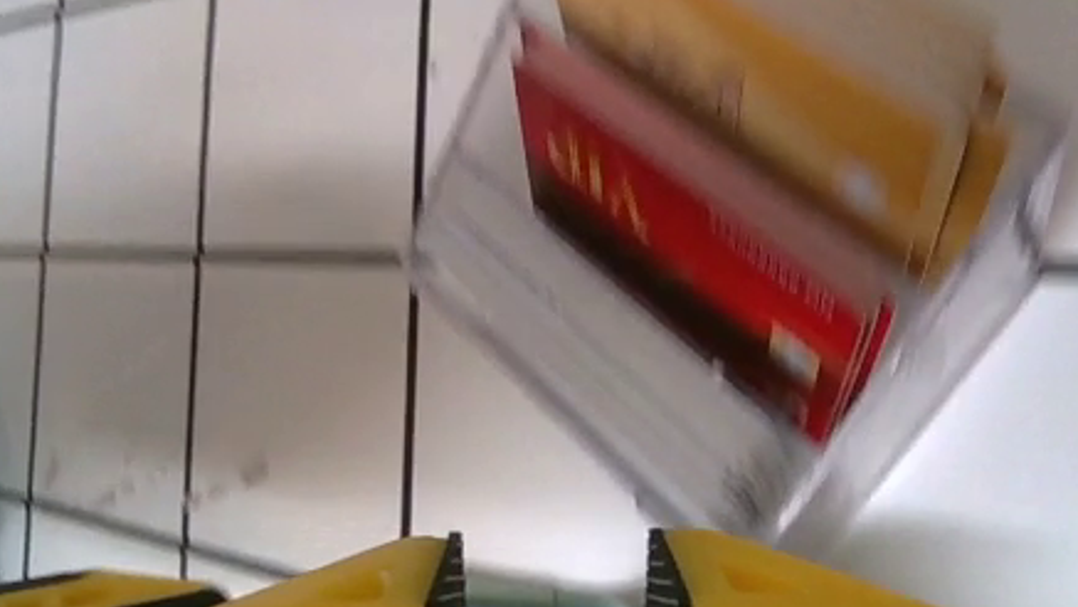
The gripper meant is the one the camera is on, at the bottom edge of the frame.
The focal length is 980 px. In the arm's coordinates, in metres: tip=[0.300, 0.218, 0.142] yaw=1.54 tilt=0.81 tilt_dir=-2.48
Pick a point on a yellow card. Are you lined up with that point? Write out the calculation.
Yellow card: pixel (733, 30)
Going straight down, the gripper lands at: (915, 452)
Offset right in the image ≈ -0.005 m
Offset up in the image ≈ 0.073 m
Image right, in the arm's axes = (cos(yaw), sin(yaw)) = (cos(1.54), sin(1.54)) = (0.031, 1.000)
Image up, in the arm's axes = (-sin(yaw), cos(yaw)) = (-1.000, 0.031)
Move = offset right * image right + offset up * image up = -0.005 * (0.031, 1.000) + 0.073 * (-1.000, 0.031) = (-0.073, -0.003) m
Goal = tip + move = (0.300, 0.218) + (-0.073, -0.003) = (0.227, 0.215) m
Length of the move = sqrt((-0.073)^2 + (-0.003)^2) = 0.073 m
Lined up (within 0.02 m)? 0.073 >= 0.02, so no
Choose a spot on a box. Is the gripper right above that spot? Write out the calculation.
Box: pixel (696, 462)
Going straight down, the gripper lands at: (915, 452)
Offset right in the image ≈ -0.022 m
Offset up in the image ≈ 0.003 m
Image right, in the arm's axes = (cos(yaw), sin(yaw)) = (cos(1.54), sin(1.54)) = (0.031, 1.000)
Image up, in the arm's axes = (-sin(yaw), cos(yaw)) = (-1.000, 0.031)
Move = offset right * image right + offset up * image up = -0.022 * (0.031, 1.000) + 0.003 * (-1.000, 0.031) = (-0.004, -0.022) m
Goal = tip + move = (0.300, 0.218) + (-0.004, -0.022) = (0.296, 0.196) m
Length of the move = sqrt((-0.004)^2 + (-0.022)^2) = 0.022 m
Lined up (within 0.02 m)? 0.022 >= 0.02, so no
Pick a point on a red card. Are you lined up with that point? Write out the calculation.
Red card: pixel (684, 240)
Going straight down, the gripper lands at: (915, 452)
Offset right in the image ≈ -0.025 m
Offset up in the image ≈ 0.043 m
Image right, in the arm's axes = (cos(yaw), sin(yaw)) = (cos(1.54), sin(1.54)) = (0.031, 1.000)
Image up, in the arm's axes = (-sin(yaw), cos(yaw)) = (-1.000, 0.031)
Move = offset right * image right + offset up * image up = -0.025 * (0.031, 1.000) + 0.043 * (-1.000, 0.031) = (-0.044, -0.024) m
Goal = tip + move = (0.300, 0.218) + (-0.044, -0.024) = (0.256, 0.194) m
Length of the move = sqrt((-0.044)^2 + (-0.024)^2) = 0.050 m
Lined up (within 0.02 m)? 0.050 >= 0.02, so no
